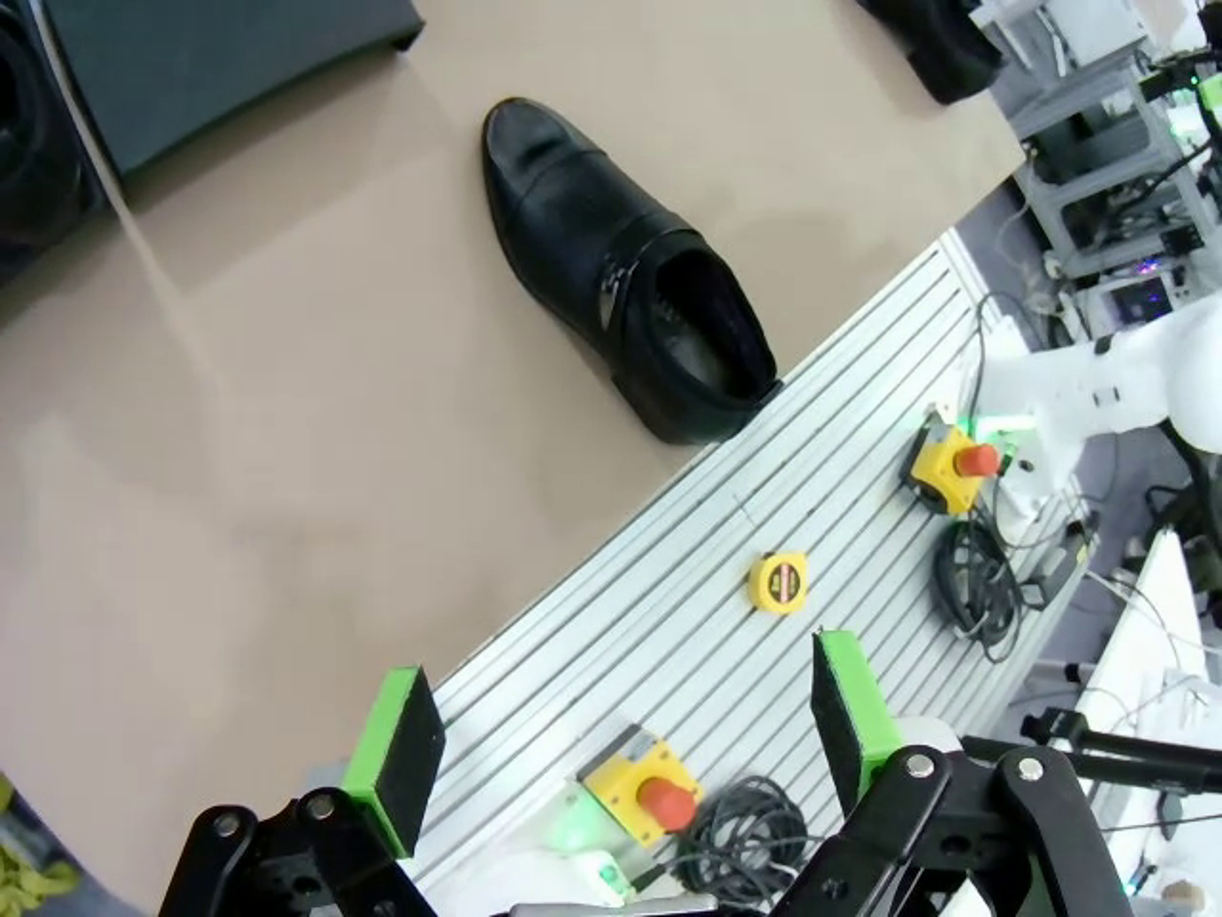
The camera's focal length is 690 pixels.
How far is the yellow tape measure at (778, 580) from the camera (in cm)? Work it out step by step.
True size ≈ 6.0 cm
Edge pixels: (778, 553), (778, 614)
Size in pixels = 614 − 553 = 61 px
Depth = focal length × true size / size in pixels = 690 × 6.0 / 61 = 67.9 cm
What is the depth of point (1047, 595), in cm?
81.4
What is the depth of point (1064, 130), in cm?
201.7
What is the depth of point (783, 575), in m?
0.662
